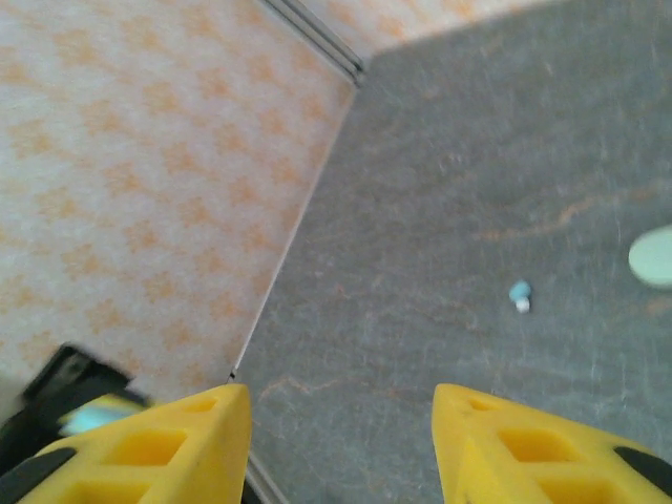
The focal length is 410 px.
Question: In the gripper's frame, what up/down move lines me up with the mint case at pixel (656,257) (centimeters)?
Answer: It's 6.8 cm down in the gripper's frame.

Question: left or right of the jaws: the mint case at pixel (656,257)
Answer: That's right.

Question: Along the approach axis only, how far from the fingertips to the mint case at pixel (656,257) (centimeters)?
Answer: 20.4 cm forward.

